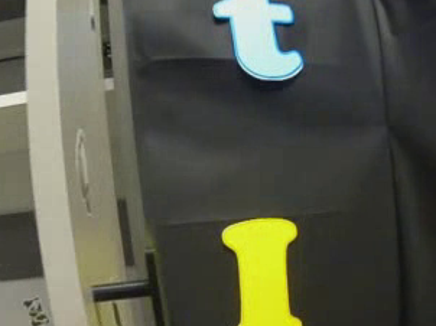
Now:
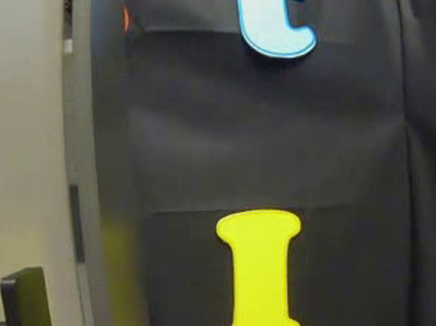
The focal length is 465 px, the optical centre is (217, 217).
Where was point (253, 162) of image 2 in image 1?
[252, 176]
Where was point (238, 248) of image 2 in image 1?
[243, 254]
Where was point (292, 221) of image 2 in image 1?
[289, 228]
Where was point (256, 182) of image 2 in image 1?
[255, 194]
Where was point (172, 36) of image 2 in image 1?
[173, 64]
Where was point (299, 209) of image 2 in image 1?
[295, 217]
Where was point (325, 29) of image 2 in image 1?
[311, 51]
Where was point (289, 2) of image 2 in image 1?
[278, 27]
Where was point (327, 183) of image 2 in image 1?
[319, 192]
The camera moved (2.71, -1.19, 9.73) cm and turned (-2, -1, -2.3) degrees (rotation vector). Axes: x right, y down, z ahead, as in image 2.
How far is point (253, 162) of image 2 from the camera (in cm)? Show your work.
Same point in image 1: (252, 176)
Lens distortion: too large to triangulate
Depth ≈ 93.0 cm
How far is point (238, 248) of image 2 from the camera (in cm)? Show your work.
Same point in image 1: (243, 254)
Lens distortion: too large to triangulate
Depth ≈ 92.3 cm
